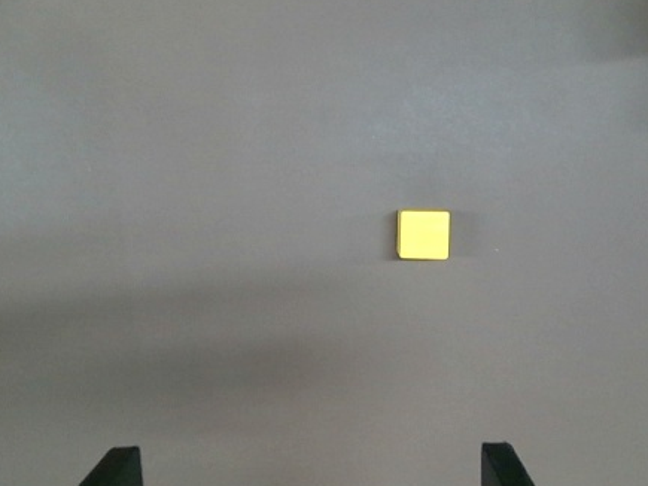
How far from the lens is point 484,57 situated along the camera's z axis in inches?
24.32

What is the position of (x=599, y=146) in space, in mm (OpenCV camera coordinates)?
(303, -106, 619)

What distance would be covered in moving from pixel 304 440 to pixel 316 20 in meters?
0.474

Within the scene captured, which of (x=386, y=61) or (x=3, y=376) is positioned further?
(x=3, y=376)

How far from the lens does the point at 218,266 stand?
658 mm

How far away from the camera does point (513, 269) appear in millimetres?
638

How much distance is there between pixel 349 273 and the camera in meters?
0.650

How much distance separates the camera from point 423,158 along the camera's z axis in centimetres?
63.3

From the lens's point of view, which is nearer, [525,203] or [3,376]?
[525,203]

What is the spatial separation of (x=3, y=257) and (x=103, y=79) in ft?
0.765

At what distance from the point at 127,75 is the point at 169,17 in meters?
0.078

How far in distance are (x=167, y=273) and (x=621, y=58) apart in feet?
1.823

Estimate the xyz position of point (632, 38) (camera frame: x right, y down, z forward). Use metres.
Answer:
(0.334, -0.222, 0.606)

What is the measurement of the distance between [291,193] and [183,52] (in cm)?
19.2

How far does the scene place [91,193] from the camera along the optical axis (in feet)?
2.162

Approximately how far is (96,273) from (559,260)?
525 mm

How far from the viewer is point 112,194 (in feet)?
2.158

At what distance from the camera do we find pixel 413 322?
25.63 inches

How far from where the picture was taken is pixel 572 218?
24.74 inches

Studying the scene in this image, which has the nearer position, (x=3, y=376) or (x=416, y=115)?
(x=416, y=115)

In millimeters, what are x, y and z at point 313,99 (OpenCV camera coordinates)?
(-11, -158, 634)
